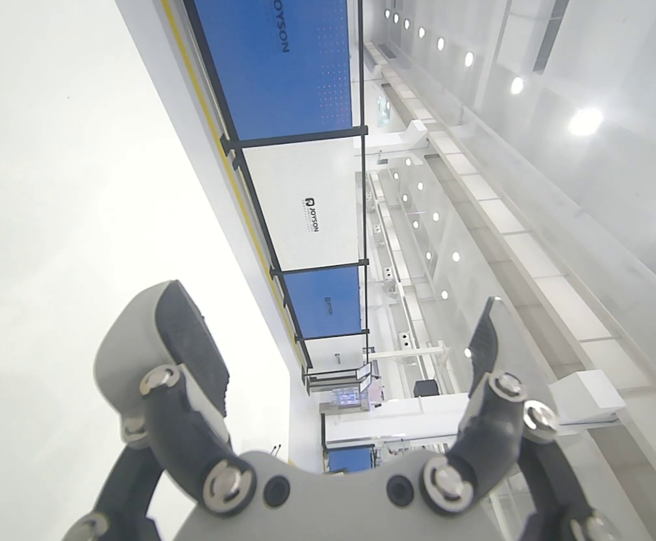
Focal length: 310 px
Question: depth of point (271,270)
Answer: 9.2 feet

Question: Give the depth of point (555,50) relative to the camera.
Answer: 10.0 feet

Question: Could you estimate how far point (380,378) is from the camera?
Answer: 16.3 feet

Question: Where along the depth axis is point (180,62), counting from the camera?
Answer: 5.7 feet

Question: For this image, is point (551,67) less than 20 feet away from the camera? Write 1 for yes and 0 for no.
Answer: 1

